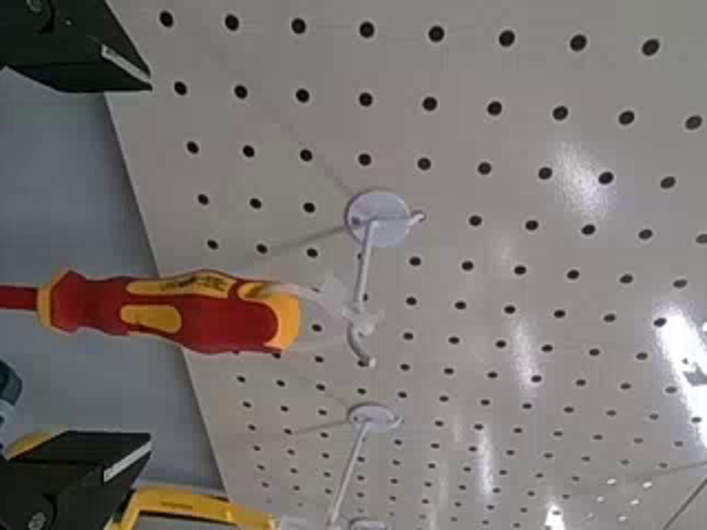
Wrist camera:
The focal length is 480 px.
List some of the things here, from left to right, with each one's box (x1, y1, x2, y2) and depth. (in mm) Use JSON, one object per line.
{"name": "white pegboard hook", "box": [325, 404, 402, 530], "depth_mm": 352}
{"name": "white pegboard hook", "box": [345, 190, 426, 367], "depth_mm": 249}

